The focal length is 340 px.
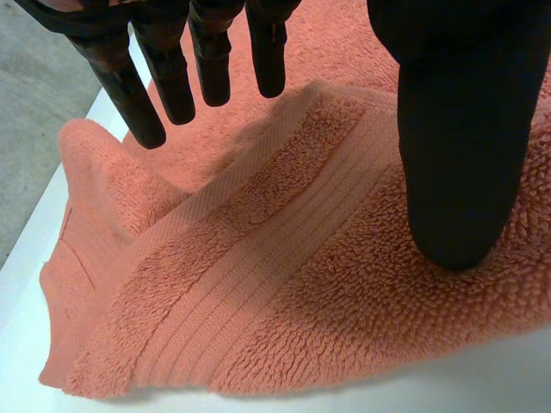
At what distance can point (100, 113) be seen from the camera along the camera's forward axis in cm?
51.2

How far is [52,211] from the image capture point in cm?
43.8

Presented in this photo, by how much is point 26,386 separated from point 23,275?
0.581 ft

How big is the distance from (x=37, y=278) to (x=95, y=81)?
0.368 metres

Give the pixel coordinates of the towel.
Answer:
(259, 285)

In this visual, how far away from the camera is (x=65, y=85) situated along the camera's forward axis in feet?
1.766

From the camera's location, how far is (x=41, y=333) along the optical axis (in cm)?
28.8

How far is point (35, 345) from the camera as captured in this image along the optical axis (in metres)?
0.284

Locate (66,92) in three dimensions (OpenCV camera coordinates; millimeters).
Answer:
(-338, -189, 540)

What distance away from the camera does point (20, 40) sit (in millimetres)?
496

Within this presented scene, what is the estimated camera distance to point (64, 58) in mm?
538

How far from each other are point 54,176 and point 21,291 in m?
0.204

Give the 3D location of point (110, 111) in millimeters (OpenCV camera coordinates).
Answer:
(-238, -141, 482)

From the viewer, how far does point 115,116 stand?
0.457m
